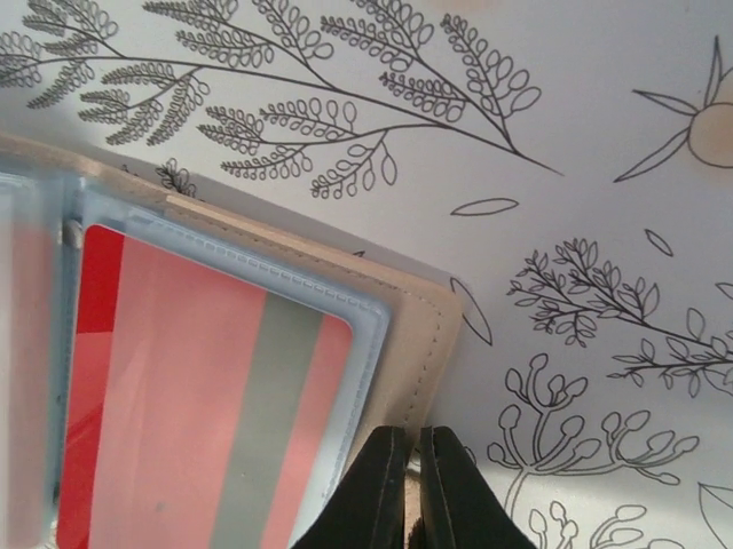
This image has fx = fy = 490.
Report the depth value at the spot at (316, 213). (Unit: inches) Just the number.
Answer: 3.6
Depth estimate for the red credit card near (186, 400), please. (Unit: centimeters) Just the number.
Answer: 9.9
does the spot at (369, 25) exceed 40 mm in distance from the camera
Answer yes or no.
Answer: Yes
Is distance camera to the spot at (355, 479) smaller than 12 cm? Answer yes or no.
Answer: Yes
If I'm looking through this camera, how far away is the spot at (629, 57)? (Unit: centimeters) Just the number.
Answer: 6.8
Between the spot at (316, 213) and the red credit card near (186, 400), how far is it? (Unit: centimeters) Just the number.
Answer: 4.5
